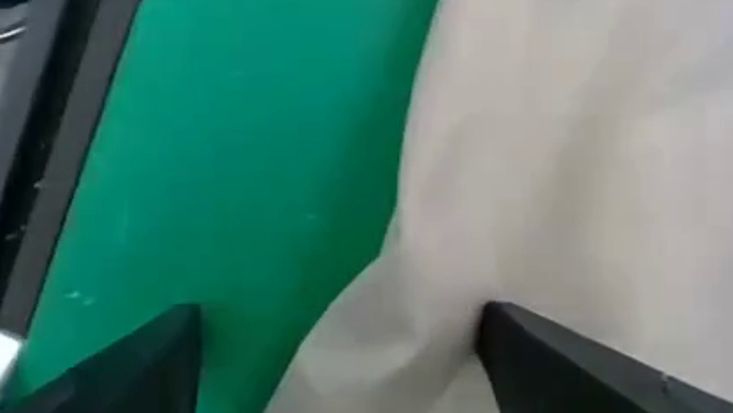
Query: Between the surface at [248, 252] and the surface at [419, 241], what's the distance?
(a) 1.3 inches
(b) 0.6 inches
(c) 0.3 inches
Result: (a) 1.3 inches
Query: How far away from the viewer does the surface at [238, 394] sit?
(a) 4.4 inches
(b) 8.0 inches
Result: (a) 4.4 inches
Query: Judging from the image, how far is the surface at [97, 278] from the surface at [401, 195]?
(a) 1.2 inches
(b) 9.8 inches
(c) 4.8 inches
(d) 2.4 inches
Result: (d) 2.4 inches
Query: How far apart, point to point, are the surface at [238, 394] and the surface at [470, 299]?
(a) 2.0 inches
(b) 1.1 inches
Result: (a) 2.0 inches
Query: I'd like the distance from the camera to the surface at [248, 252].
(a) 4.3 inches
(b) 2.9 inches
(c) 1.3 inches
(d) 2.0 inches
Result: (a) 4.3 inches
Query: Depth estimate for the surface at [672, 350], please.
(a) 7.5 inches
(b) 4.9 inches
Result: (b) 4.9 inches
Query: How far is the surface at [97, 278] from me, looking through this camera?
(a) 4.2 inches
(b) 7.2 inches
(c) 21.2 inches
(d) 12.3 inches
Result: (a) 4.2 inches
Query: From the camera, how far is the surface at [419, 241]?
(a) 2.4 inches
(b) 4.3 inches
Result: (b) 4.3 inches
